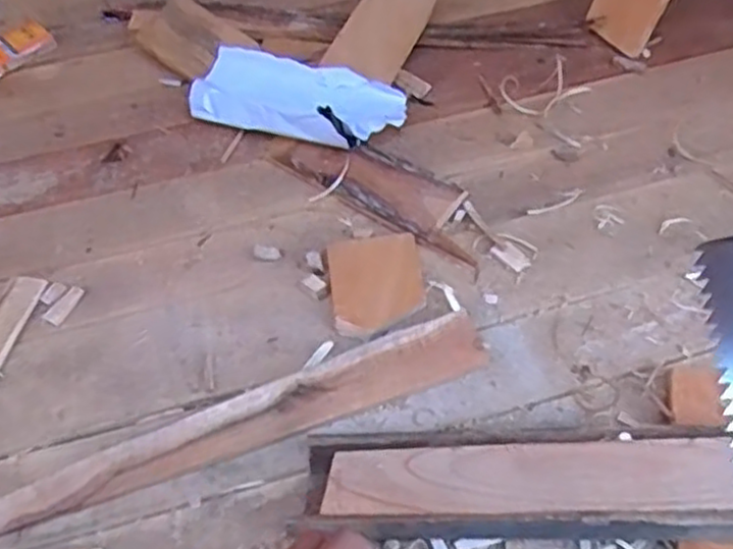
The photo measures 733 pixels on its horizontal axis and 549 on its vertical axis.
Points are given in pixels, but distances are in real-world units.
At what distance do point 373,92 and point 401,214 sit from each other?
0.176 metres

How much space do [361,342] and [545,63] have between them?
47.5cm

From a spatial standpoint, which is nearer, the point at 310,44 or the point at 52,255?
the point at 52,255

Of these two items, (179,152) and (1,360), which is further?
(179,152)

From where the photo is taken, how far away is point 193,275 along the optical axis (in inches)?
32.30

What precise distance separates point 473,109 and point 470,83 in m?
0.047

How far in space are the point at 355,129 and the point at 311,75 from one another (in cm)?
11.6

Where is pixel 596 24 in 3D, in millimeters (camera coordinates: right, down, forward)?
(301, -327, 982)

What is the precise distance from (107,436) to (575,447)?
1.394ft

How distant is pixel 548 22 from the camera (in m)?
0.998

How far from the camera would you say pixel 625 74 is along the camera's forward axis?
0.950 m

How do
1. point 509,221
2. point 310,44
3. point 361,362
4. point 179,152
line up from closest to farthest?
point 361,362 → point 509,221 → point 179,152 → point 310,44

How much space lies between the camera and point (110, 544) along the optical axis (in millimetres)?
660

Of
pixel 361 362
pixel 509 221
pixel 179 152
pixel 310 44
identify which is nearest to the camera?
pixel 361 362

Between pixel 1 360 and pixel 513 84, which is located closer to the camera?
pixel 1 360

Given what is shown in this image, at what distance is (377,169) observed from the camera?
0.864 meters

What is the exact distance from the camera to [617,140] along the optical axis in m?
0.897

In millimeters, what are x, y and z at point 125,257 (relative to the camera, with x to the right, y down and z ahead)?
(-266, -19, 837)

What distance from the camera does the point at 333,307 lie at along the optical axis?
76.3cm

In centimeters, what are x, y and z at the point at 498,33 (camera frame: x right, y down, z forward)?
(17.6, -32.2, 100.3)

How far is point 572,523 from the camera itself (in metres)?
0.563

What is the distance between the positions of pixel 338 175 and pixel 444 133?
0.145 metres

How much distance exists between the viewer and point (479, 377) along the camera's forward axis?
2.341ft
